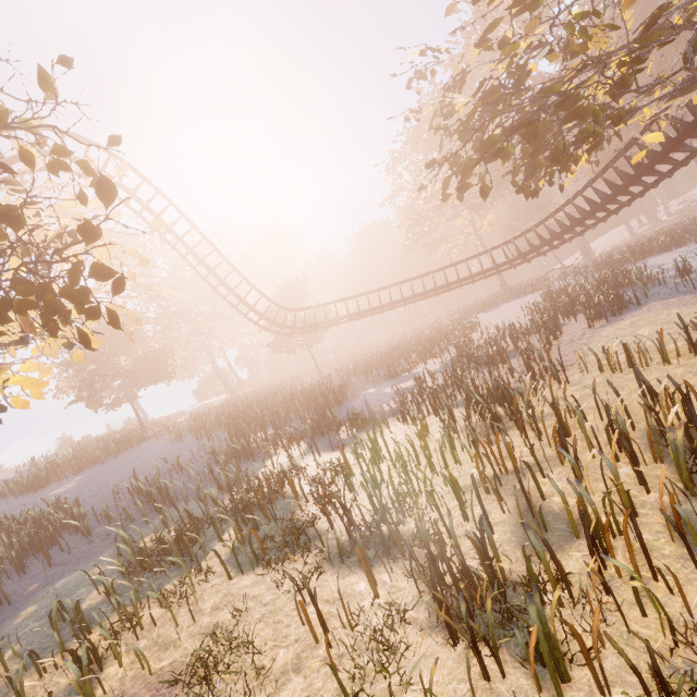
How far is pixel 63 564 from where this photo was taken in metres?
11.4

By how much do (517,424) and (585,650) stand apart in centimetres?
638

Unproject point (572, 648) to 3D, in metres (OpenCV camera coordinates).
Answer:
(2.57, 3.45, 4.00)

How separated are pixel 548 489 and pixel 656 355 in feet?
23.4

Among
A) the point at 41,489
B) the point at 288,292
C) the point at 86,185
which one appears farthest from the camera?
the point at 288,292

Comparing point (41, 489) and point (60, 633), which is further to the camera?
point (41, 489)

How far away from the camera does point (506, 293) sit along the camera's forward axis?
39562mm

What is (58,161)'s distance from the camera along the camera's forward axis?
4.81 m

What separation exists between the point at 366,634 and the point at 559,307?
61.4 feet

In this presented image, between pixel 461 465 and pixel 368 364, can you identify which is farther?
pixel 368 364

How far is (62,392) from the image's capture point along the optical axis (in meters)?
40.7

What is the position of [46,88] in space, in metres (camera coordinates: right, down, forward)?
(-3.85, -3.31, 4.44)

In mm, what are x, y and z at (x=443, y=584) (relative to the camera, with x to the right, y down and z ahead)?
(1447, 3581, 5293)

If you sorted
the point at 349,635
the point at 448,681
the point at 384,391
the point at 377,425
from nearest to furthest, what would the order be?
the point at 448,681 < the point at 349,635 < the point at 377,425 < the point at 384,391

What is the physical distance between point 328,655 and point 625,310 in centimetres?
1851

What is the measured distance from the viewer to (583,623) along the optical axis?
13.8 ft

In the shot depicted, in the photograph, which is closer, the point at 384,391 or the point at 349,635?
the point at 349,635

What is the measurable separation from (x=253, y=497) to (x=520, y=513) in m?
8.23

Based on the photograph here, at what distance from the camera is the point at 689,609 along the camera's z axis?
3783mm

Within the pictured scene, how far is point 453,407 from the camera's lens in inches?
511

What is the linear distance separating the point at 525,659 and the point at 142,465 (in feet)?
75.4

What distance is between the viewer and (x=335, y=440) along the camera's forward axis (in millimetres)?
14352

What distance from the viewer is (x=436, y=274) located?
230ft
